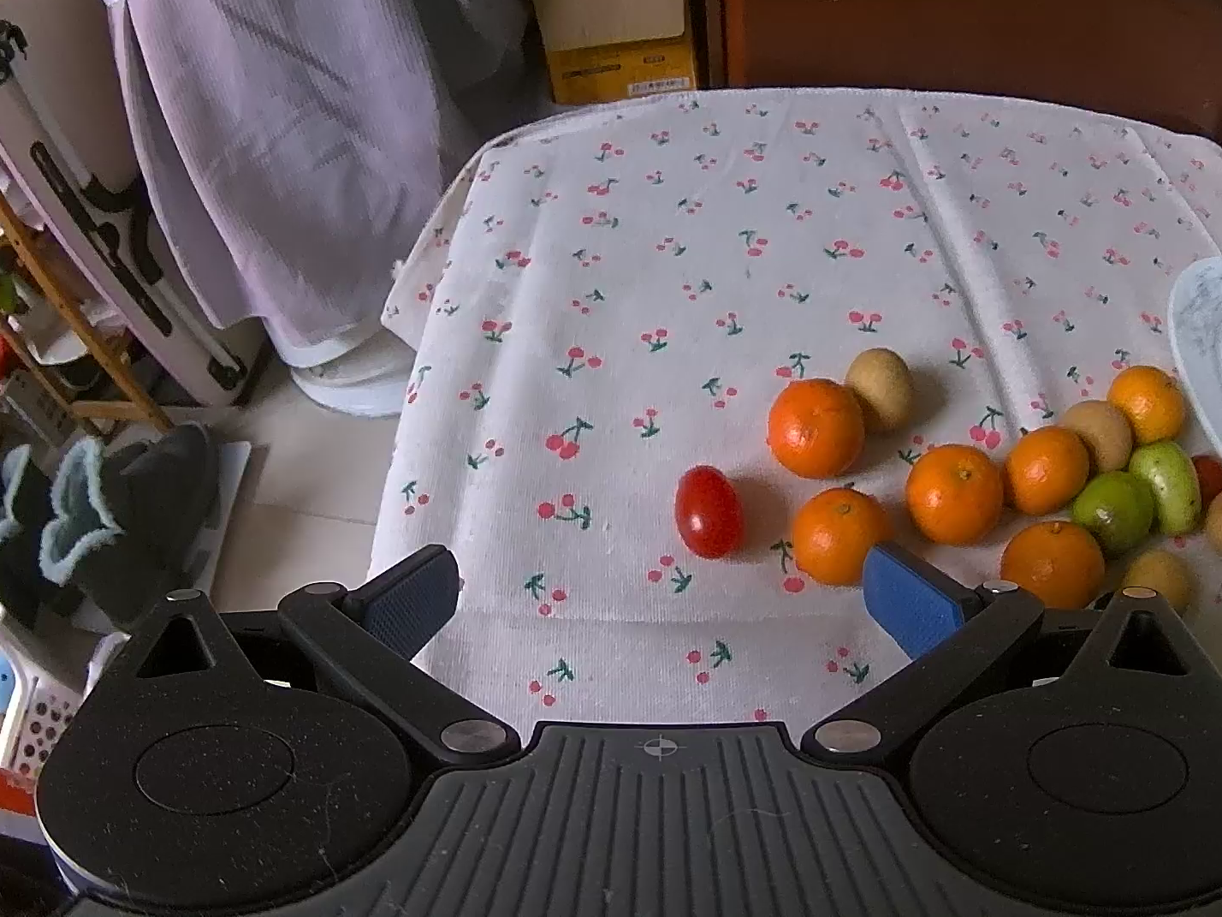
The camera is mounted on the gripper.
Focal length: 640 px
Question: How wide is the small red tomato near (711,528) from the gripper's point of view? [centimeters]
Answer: Approx. 2.1 cm.

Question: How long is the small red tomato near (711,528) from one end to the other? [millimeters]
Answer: Approx. 29 mm.

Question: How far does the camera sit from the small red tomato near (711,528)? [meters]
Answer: Approx. 0.190 m.

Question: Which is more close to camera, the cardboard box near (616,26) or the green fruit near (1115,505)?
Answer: The green fruit.

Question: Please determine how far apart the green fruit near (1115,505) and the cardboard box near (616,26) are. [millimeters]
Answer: Approx. 489 mm.

